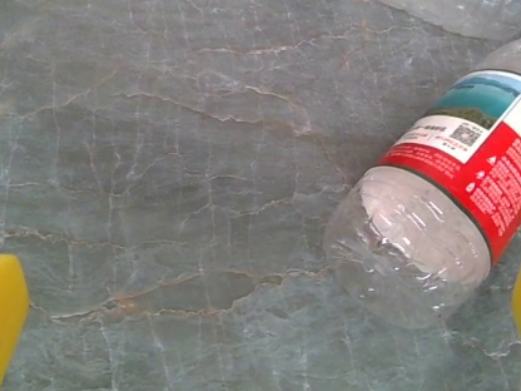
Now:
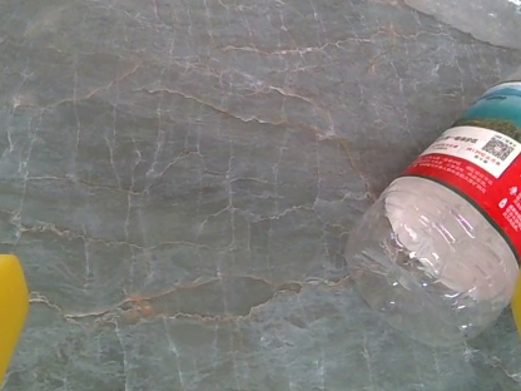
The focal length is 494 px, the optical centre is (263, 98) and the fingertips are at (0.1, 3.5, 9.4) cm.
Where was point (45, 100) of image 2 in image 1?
[24, 109]
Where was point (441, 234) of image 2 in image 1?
[412, 220]
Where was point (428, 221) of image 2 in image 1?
[403, 210]
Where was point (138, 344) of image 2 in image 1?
[123, 341]
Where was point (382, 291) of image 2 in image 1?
[360, 278]
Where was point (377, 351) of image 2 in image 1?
[358, 337]
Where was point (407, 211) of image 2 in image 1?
[384, 201]
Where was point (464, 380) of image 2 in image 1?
[443, 361]
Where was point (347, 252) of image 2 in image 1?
[325, 243]
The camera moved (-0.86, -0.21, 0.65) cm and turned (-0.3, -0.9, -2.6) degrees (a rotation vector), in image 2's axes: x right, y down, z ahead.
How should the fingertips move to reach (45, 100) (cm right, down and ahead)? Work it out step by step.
Match in image 1: (24, 109)
Lens distortion: small, but the parallax is too slight for a reliable depth
Depth: about 22.8 cm
Right of the camera = (x - centre x) * depth / focal length = (45 - 263) * 22.8 / 494 = -10.1 cm
Down from the camera = (y - centre y) * depth / focal length = (100 - 98) * 22.8 / 494 = 0.1 cm
Offset = (right, down, depth) - fingertips = (-10.1, 0.1, 22.8) - (0.1, 3.5, 9.4) = (-10.2, -3.4, 13.4) cm
Is that point where the fingertips would close? no
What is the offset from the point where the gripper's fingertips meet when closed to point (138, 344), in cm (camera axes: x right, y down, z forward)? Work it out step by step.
Match in image 1: (123, 341)
Lens distortion: small
Without the rotation = (123, 341) rotated by (0.3, 0.9, 2.6) degrees = (121, 330)
Shift in x = 121 - 138 = -17 px
Pixels from centre = 121 - 263 = -142 px
Depth = (focal length * move right - pixels from centre * move ahead) / shift = (494 * (-0.86) - (-142) * 0.65) / (-17) = (-424.84 - (-92.3)) / (-17) = -332.54 / (-17) = 19.6 cm
Right of the camera = (x - centre x) * depth / focal length = (138 - 263) * 19.6 / 494 = -5.0 cm
Down from the camera = (y - centre y) * depth / focal length = (344 - 98) * 19.6 / 494 = 9.8 cm
Offset = (right, down, depth) - fingertips = (-5.0, 9.8, 19.6) - (0.1, 3.5, 9.4) = (-5.1, 6.3, 10.2) cm
Is that point where the fingertips would close? no
